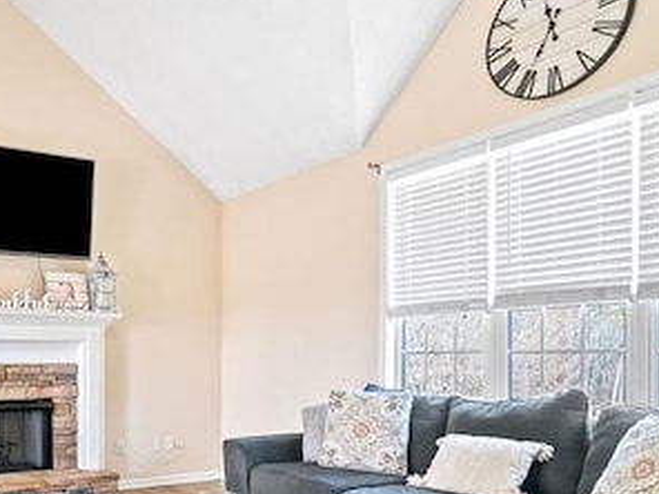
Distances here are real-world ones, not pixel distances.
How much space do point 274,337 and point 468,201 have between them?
2246mm

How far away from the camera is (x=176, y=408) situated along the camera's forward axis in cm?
627

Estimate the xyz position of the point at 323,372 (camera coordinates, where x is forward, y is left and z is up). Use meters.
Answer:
(5.30, 0.04, -0.94)

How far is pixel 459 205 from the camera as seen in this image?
4.36 metres

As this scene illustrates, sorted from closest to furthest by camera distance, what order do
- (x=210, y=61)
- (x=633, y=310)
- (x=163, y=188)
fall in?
(x=633, y=310)
(x=210, y=61)
(x=163, y=188)

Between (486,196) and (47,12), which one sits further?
(47,12)

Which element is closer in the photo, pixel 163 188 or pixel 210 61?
pixel 210 61

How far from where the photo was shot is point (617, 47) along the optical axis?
3529mm

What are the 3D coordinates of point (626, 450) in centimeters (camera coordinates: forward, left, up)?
(264, -111, -76)

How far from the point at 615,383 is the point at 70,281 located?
4.16 metres

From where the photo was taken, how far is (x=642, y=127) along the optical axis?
3412 millimetres

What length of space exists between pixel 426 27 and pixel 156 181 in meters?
2.91

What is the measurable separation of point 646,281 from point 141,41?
12.7 feet

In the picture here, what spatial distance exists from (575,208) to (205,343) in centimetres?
382

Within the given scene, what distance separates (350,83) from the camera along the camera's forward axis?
4755 mm

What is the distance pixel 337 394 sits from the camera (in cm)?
407

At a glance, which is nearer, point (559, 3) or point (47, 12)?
point (559, 3)

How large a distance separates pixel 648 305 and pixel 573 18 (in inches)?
57.9

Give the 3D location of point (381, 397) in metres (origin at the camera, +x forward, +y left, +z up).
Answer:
(3.97, -0.29, -0.84)

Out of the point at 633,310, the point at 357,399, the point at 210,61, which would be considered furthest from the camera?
the point at 210,61

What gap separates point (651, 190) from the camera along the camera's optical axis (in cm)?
336

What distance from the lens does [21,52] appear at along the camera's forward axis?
5.86 meters

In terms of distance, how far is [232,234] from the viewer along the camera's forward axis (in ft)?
21.5
